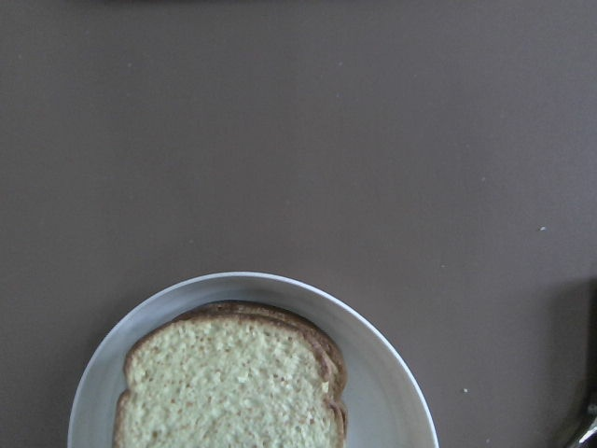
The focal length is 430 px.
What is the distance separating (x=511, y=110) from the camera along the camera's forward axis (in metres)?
0.225

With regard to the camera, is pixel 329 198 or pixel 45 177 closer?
pixel 329 198

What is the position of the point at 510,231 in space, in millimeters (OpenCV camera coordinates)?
(110, 5, 226)

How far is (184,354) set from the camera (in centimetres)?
20.4

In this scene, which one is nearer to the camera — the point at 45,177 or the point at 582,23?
the point at 582,23

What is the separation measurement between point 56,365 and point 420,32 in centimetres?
28.9

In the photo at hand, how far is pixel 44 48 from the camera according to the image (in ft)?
0.872

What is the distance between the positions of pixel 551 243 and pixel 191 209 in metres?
0.196

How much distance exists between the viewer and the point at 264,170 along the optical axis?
245mm

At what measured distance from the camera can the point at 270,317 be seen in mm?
205

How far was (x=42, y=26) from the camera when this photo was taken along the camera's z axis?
10.47 inches

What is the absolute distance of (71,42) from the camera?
263 millimetres

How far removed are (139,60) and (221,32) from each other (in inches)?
2.07

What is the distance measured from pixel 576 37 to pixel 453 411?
205 mm

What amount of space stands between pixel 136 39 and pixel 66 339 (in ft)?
0.611

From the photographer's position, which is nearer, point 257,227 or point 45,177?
point 257,227

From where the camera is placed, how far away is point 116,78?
0.259 metres

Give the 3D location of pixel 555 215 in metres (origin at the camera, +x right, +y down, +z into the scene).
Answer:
(0.132, -0.004, 0.222)

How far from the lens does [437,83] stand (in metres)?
0.231

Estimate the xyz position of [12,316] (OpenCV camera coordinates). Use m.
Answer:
(-0.180, 0.059, 0.269)

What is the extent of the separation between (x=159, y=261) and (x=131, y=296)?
0.027 m
